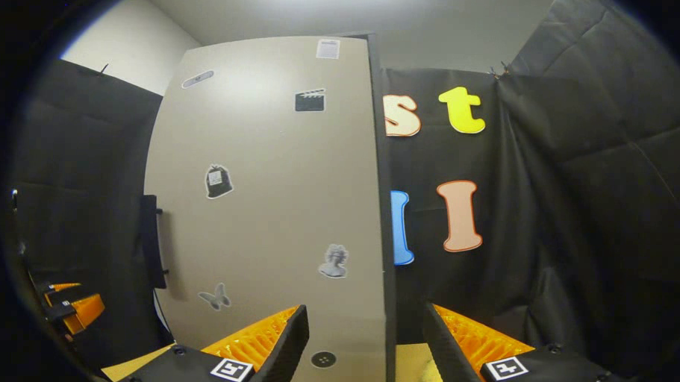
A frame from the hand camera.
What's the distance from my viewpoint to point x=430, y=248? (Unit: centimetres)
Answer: The camera is 76.5 cm from point x=430, y=248.
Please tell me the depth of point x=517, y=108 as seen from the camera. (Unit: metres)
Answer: Its depth is about 0.699 m.
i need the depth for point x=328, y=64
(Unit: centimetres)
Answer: It's about 32.6 cm away.
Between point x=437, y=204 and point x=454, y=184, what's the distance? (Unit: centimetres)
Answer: approx 10.9 cm
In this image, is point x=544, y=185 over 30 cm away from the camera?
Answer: Yes.
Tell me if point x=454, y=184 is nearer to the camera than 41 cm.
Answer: No.
